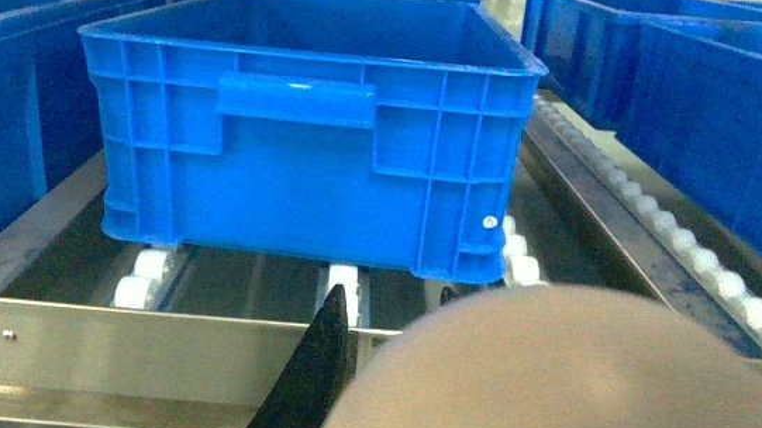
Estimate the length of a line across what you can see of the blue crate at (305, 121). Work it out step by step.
Physical span ~ 29.3 cm
Endpoints: (99, 96), (515, 148)
Span in pixels = sqrt((515 - 99)**2 + (148 - 96)**2) = 419 px
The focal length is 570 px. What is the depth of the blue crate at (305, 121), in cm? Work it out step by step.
Distance = focal length * physical span / span in pixels = 570 * 29.3 / 419 = 39.9 cm
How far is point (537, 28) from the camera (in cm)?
111.2
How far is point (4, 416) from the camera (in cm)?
37.9
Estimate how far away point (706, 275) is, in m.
0.443
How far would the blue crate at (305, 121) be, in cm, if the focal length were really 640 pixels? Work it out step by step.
Distance = focal length * physical span / span in pixels = 640 * 29.3 / 419 = 44.8 cm
